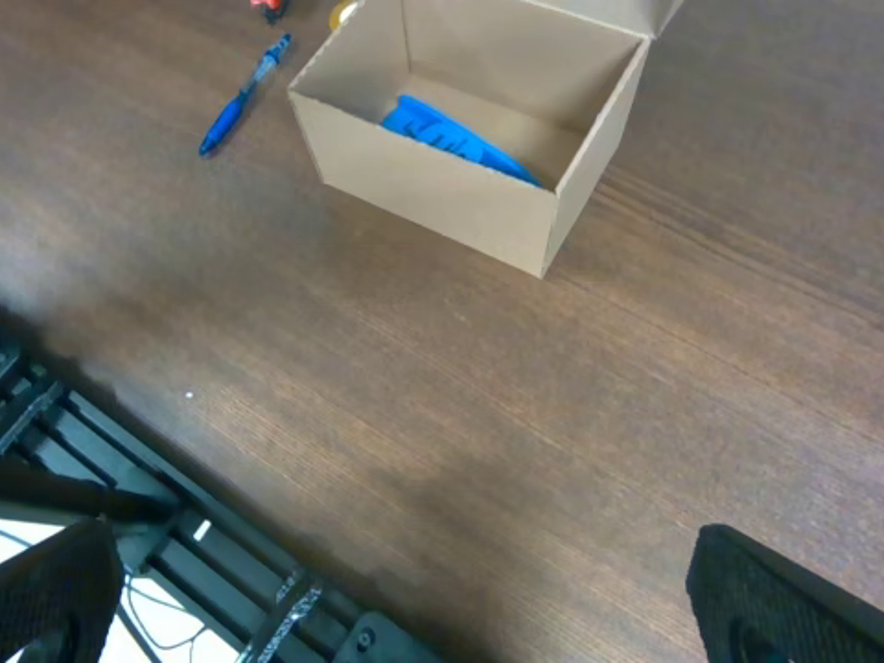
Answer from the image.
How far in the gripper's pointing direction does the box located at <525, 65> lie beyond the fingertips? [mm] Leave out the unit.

417

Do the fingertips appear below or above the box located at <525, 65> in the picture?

Below

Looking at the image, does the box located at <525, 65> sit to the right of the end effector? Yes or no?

Yes

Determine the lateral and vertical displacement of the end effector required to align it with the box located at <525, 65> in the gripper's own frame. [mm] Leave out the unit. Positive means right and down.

(86, -66)

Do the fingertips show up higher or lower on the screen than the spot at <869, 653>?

Higher

